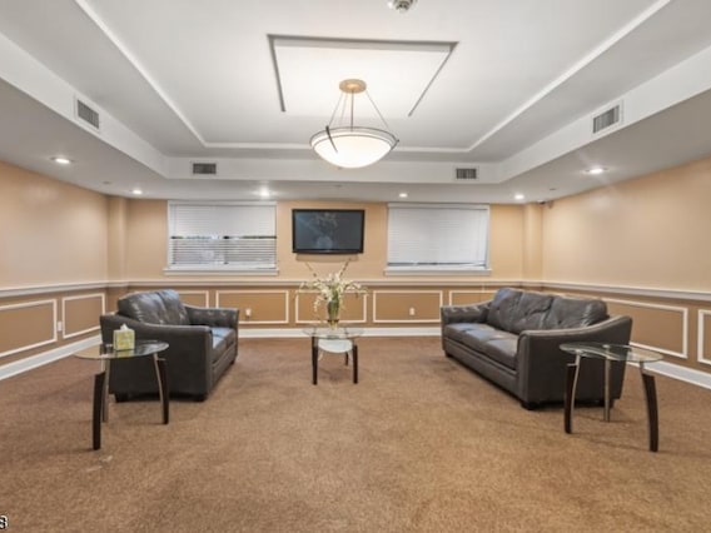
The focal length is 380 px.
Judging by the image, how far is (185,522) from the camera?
1823 mm

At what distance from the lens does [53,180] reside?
472 cm

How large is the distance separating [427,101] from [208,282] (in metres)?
4.49

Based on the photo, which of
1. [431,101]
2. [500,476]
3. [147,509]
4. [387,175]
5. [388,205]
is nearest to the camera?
[147,509]

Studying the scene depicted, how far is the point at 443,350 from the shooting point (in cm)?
530

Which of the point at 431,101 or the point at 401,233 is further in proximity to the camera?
the point at 401,233

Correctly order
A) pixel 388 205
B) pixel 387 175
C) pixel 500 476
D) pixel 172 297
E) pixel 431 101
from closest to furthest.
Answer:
pixel 500 476, pixel 431 101, pixel 172 297, pixel 387 175, pixel 388 205

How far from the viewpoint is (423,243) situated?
22.2ft

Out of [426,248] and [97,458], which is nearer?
[97,458]

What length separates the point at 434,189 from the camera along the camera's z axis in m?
5.67

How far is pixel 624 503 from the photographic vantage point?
2.07m

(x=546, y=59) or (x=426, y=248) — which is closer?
(x=546, y=59)

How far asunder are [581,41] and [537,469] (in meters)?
2.70

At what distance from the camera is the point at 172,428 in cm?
281

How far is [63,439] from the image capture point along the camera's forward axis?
2.59m

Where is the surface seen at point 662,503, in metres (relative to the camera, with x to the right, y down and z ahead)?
(1.61, 1.24, 2.08)

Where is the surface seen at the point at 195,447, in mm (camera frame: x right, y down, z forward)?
(-1084, 1224, 2539)

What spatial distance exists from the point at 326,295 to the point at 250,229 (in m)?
2.78

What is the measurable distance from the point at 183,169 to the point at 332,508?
14.3 feet

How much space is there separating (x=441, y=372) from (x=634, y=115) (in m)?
2.97

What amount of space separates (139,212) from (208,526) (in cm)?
565

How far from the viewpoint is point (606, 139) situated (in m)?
3.46

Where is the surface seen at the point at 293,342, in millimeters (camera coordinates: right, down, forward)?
(-981, 1188, 5951)
